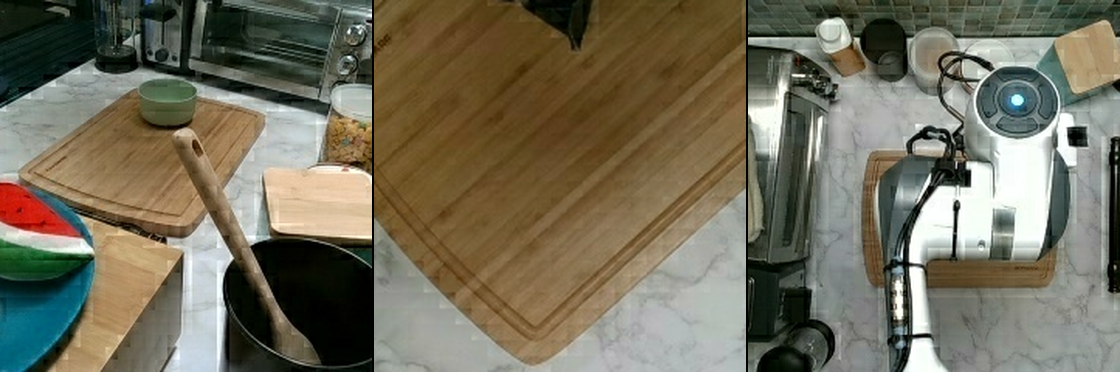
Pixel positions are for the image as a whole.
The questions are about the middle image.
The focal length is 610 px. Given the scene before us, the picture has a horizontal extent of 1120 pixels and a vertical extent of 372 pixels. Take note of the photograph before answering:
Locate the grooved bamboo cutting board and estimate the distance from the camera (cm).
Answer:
(550,173), 43.1 cm

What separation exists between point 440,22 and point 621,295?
0.23m

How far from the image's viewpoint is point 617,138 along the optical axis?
0.43 metres

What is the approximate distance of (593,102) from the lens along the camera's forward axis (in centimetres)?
43.1

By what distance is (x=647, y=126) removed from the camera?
427 mm

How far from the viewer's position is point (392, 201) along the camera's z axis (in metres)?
0.44

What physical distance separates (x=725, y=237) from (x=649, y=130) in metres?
0.09

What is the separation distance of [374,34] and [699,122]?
244 mm

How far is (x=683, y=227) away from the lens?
0.43 meters

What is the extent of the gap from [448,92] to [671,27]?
165 millimetres

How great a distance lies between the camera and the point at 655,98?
1.403 feet

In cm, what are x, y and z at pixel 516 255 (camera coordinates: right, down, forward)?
(-3.1, 4.8, 43.0)

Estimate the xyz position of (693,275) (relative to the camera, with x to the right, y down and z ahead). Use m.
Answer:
(0.093, 0.062, 0.434)

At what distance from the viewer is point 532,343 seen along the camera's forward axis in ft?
1.39

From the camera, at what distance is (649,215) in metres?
0.43
